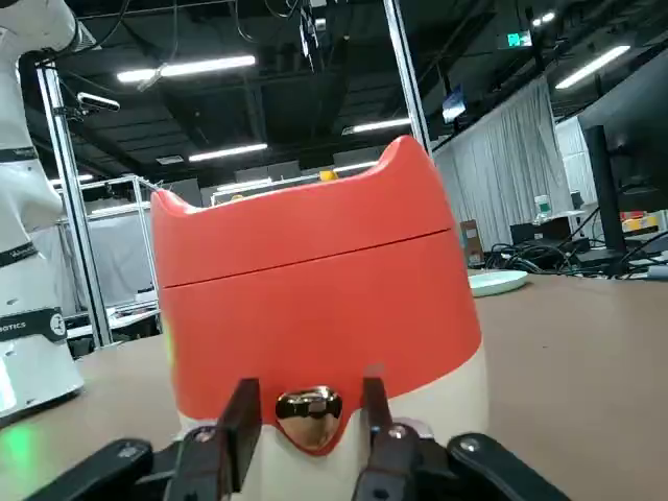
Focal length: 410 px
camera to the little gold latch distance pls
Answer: Approx. 0.150 metres
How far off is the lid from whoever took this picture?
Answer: Approx. 0.159 metres
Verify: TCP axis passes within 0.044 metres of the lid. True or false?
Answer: False
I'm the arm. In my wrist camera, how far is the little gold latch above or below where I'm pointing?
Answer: 0.004 metres down
